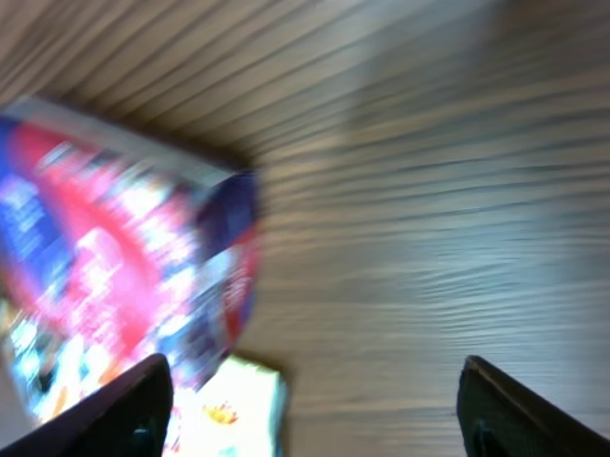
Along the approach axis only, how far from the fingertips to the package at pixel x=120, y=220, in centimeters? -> 7.3 centimeters
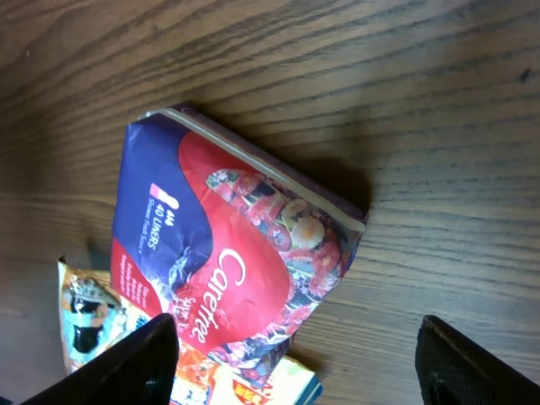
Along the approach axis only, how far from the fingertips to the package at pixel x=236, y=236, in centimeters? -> 6.7 centimeters
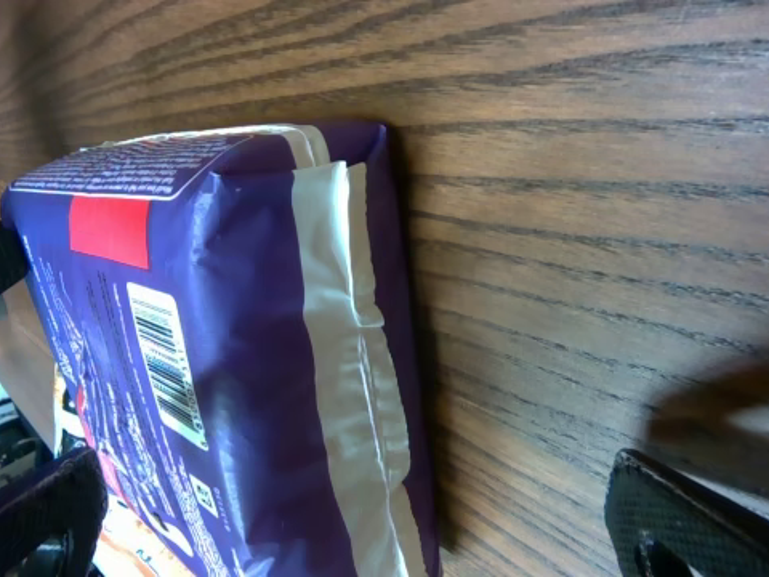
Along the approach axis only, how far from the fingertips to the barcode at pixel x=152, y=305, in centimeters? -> 1.7 centimeters
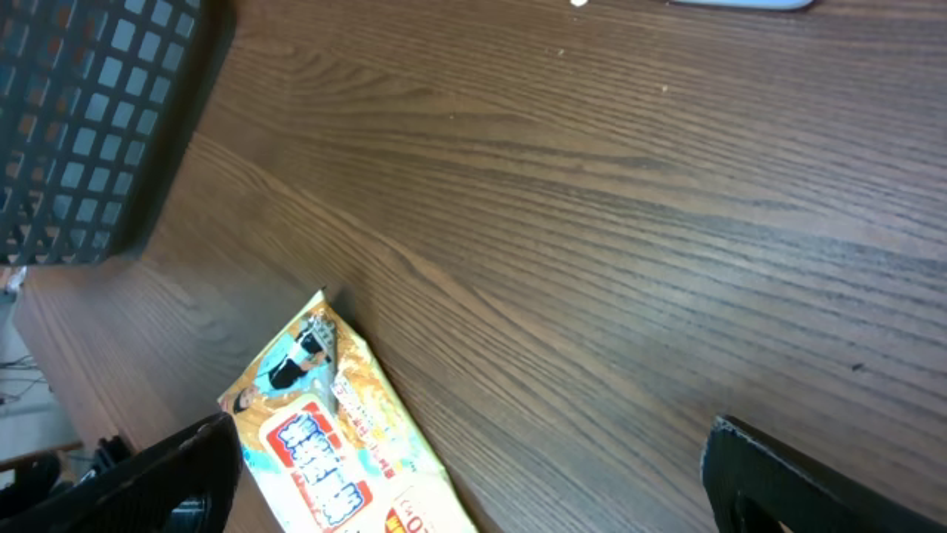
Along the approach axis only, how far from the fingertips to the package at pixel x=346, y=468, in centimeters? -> 17.3 centimeters
